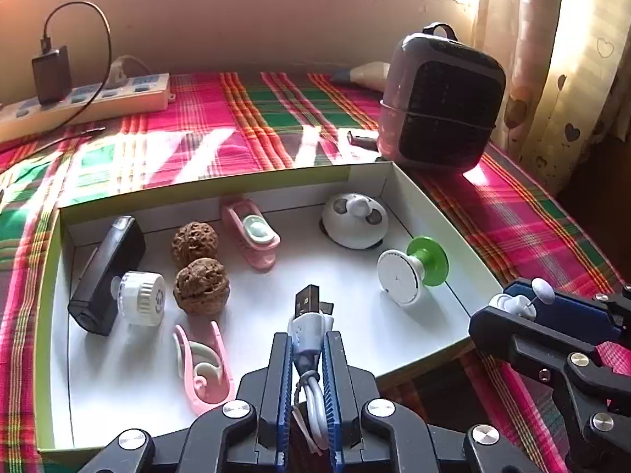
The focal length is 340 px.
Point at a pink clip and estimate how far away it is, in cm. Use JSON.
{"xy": [209, 384], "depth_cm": 13.7}
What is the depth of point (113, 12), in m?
0.348
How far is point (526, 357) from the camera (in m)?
0.093
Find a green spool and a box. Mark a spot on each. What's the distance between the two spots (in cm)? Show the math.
Green spool: pixel (426, 250), depth ~ 19.7 cm
Box: pixel (96, 387), depth ~ 13.4 cm
Gap in the image plane ~ 18.8 cm
Depth gap = 19.7 - 13.4 = 6.3 cm
Total distance = sqrt(gap in the image plane**2 + depth gap**2) = sqrt(18.8**2 + 6.3**2) = 19.8 cm
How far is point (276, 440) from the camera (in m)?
0.071
